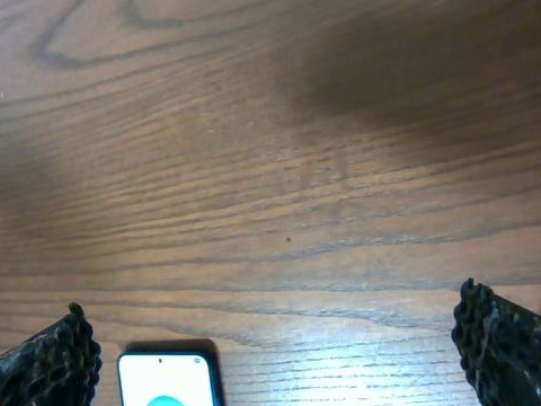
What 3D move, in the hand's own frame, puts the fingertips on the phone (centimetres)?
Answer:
left 6, down 14, forward 10
